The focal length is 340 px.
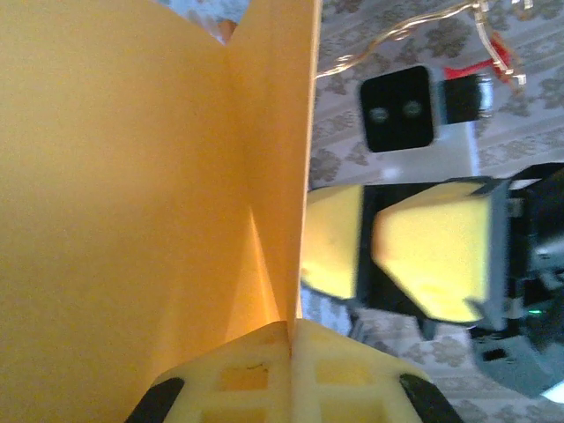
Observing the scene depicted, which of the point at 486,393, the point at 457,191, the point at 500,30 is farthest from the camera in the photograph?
the point at 486,393

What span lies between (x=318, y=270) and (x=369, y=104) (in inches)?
3.95

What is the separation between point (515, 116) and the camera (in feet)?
1.77

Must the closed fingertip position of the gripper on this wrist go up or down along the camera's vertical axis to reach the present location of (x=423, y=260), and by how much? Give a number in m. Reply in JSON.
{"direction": "up", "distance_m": 0.020}

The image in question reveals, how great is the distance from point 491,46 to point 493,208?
1.831ft

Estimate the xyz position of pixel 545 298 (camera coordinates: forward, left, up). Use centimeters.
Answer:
(15.0, -11.5, -3.8)

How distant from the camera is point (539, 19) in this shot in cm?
51.2

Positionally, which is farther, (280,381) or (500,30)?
(500,30)

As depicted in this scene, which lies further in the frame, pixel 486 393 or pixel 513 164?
pixel 486 393

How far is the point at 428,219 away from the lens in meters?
0.10

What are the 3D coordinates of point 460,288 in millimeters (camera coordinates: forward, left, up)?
(102, -53, -23)

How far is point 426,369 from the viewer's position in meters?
0.66

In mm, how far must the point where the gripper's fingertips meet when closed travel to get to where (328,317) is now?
520

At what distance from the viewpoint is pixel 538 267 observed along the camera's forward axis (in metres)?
0.14

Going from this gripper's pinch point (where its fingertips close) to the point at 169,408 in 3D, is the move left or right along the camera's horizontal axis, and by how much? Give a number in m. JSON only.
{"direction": "left", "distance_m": 0.020}

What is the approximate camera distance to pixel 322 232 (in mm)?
147

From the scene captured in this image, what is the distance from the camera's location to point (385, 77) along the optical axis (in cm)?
18.2

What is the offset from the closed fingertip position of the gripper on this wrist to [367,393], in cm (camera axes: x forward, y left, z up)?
(-3.6, -1.2, 0.3)

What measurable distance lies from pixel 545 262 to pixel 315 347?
0.12 meters

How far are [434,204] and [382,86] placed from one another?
10.1 cm

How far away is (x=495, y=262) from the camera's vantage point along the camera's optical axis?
11.0cm

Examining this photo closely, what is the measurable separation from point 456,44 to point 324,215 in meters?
0.56

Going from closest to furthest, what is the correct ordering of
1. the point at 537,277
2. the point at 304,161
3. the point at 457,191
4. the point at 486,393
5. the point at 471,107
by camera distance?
the point at 304,161 → the point at 457,191 → the point at 537,277 → the point at 471,107 → the point at 486,393

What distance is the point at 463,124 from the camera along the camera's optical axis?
0.17 m

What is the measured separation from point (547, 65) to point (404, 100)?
0.50 meters

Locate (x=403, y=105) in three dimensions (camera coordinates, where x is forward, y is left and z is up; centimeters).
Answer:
(17.9, -6.2, 5.6)

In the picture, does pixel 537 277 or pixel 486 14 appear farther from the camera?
pixel 486 14
